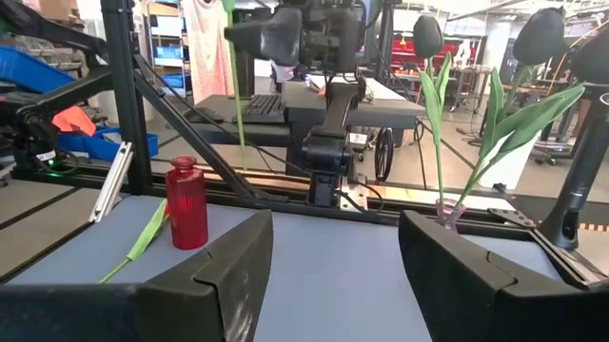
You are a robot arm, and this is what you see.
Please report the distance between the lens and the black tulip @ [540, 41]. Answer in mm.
254 millimeters
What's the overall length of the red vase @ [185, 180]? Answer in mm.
139 millimeters
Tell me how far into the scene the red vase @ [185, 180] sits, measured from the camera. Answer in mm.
420 millimeters
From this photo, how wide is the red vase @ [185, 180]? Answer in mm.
52 millimeters
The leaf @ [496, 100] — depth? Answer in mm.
312 millimeters
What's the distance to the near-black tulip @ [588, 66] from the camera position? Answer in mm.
256 millimeters
